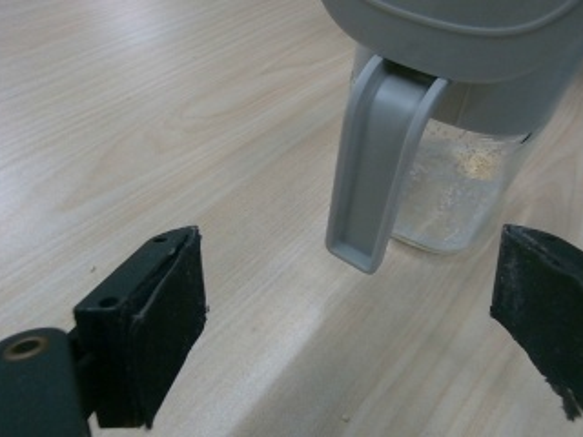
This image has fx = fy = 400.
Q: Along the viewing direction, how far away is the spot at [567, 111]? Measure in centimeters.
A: Approximately 25.0 centimeters.
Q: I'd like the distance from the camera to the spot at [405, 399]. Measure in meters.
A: 0.136 meters from the camera.
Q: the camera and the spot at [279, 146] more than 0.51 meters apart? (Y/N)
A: N
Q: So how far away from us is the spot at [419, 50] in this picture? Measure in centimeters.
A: Estimated at 9.9 centimeters.
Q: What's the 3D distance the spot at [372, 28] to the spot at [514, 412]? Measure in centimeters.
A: Straight line: 13.4 centimeters.
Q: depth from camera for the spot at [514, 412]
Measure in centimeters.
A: It's roughly 13.2 centimeters from the lens.
